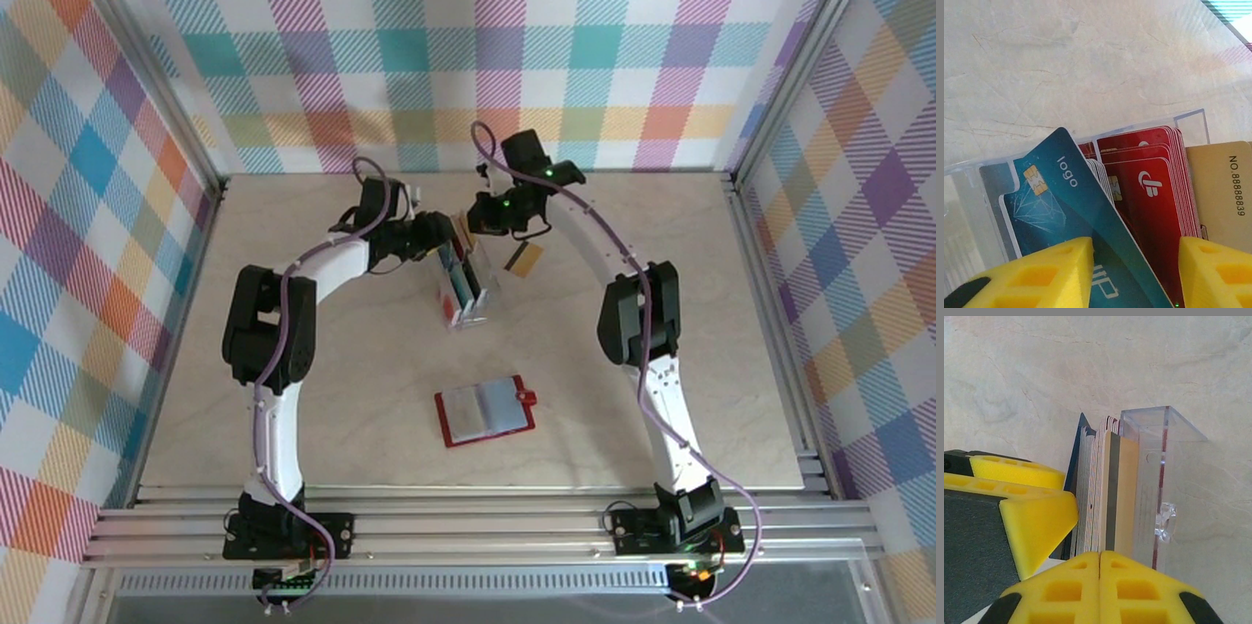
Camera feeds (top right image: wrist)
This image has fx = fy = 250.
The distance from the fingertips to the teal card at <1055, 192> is 3.7 cm.
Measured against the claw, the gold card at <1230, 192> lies right.
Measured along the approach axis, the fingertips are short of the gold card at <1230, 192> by 1.7 cm.
